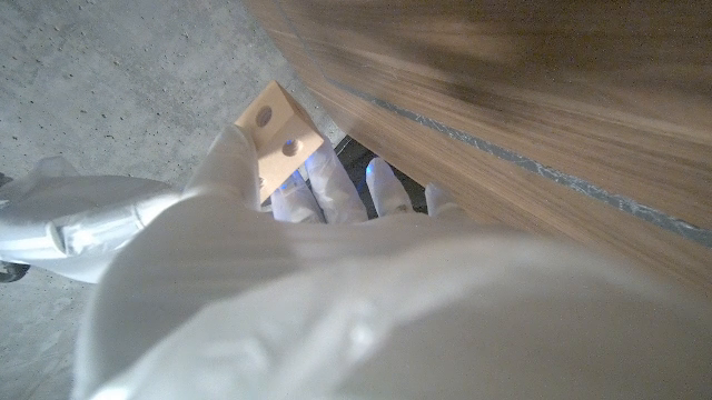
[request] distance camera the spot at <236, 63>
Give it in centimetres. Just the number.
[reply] 61
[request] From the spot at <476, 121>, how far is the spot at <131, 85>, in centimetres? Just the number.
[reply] 68
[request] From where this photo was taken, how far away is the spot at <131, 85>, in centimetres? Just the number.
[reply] 53
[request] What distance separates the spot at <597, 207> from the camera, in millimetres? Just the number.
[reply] 202
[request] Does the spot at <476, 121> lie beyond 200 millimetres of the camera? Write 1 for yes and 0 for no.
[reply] 1
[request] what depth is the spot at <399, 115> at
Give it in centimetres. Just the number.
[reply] 36
